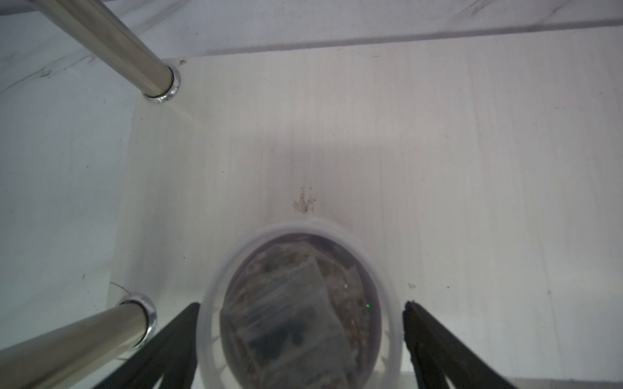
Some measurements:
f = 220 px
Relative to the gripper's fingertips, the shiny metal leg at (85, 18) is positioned 0.110 m to the left, 0.111 m up and 0.072 m forward.
